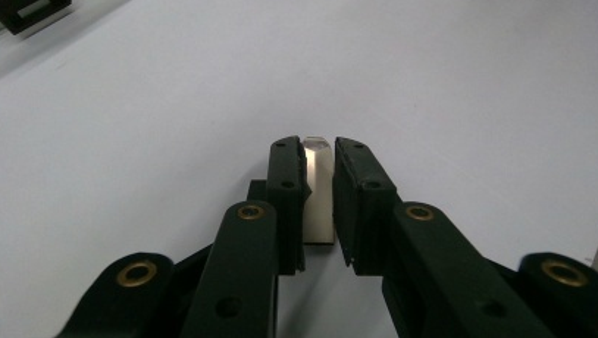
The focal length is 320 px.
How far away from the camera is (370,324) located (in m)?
0.095

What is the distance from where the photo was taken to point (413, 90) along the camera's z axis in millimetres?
135

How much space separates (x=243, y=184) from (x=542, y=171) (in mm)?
115

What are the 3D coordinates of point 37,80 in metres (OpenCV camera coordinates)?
(-0.101, -0.035, 0.120)

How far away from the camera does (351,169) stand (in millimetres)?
85

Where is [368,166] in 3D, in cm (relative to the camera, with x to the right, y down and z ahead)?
(1.8, -0.1, 8.5)

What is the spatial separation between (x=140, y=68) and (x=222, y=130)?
0.045 metres

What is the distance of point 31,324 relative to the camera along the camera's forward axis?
87 mm

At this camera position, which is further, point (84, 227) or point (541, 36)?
point (541, 36)

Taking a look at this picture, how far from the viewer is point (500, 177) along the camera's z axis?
0.398 feet

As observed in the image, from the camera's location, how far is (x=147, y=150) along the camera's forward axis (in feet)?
0.367

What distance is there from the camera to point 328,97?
0.422 ft

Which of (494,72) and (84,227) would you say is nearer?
(84,227)

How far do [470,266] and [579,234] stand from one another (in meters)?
0.092

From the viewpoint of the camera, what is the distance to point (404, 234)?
0.214 feet

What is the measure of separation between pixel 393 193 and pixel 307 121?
57 millimetres

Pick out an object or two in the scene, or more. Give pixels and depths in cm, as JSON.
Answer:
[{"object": "flat shiny metal strip", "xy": [316, 191], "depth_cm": 9.7}]
